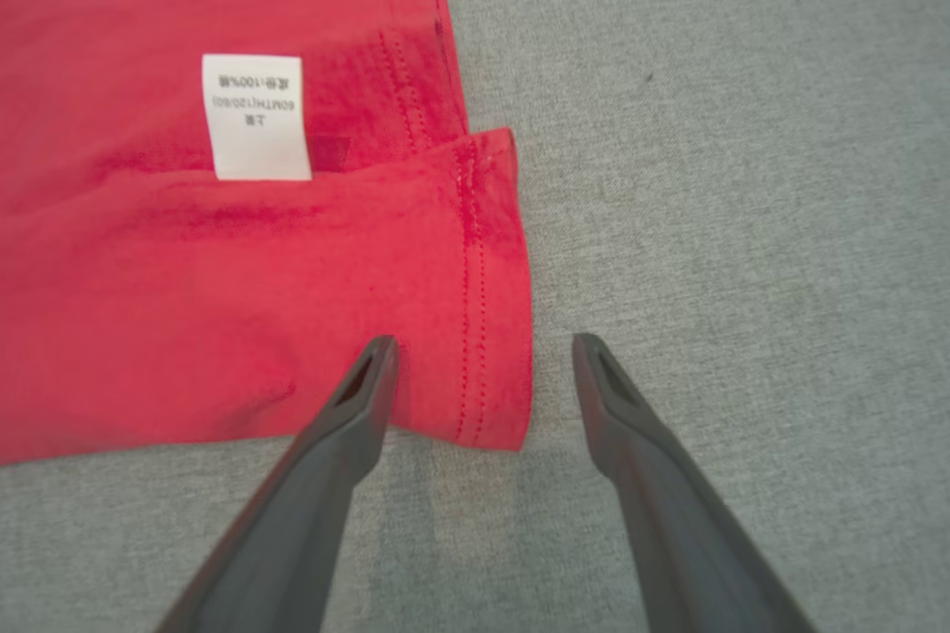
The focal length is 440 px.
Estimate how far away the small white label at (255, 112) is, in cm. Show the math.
Physical size ≈ 3.3 cm
Edges: (250, 55), (261, 179)
Size in the image = √((261 - 250)² + (179 - 55)²) = 124 px
Distance from the camera = focal length × physical size / size in the image = 440 × 3.3 / 124 = 11.7 cm
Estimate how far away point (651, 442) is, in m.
0.074
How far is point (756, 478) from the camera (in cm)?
11.7
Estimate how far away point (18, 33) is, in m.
0.157
